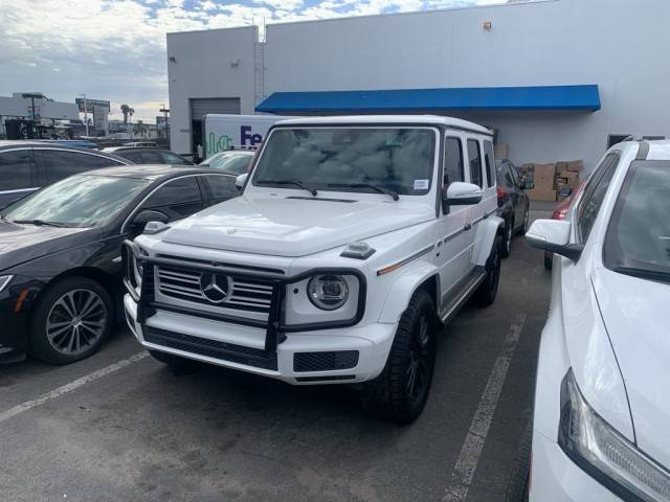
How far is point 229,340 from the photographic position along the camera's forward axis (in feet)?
9.76

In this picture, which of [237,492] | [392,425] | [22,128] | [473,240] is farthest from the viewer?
[22,128]

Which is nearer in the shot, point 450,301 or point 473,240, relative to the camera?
point 450,301

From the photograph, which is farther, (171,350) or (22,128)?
(22,128)

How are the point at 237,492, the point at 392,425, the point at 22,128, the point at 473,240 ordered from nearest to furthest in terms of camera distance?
1. the point at 237,492
2. the point at 392,425
3. the point at 473,240
4. the point at 22,128

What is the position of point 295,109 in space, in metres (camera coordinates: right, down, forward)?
(-1.67, -6.05, 22.20)

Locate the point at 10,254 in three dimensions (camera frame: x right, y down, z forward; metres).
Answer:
(-2.52, 0.03, 4.05)

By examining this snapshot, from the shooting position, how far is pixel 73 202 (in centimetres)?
514

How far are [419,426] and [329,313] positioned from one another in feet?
3.88

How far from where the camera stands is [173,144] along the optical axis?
2764 centimetres

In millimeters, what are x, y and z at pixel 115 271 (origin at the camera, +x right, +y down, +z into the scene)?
(-1985, 185, 4711)

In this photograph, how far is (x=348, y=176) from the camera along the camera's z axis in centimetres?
423

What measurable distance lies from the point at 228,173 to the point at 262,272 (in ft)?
13.2

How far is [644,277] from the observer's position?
7.63 ft

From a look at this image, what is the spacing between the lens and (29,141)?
23.6 ft

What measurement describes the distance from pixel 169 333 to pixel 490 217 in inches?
160

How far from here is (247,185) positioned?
4.64 meters

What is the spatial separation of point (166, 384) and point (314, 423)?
1282 mm

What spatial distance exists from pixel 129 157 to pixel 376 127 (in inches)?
341

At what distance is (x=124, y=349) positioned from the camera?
4.68 m

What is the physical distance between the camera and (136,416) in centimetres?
357

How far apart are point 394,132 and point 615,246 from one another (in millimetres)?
2129
